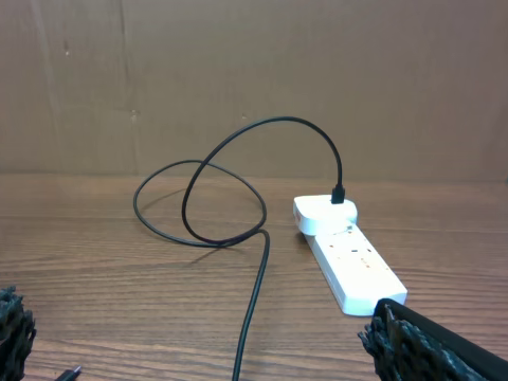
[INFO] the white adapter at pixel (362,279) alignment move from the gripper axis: 15.4 centimetres to the right; 15.1 centimetres down
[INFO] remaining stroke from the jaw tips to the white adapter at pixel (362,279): 20.0 centimetres
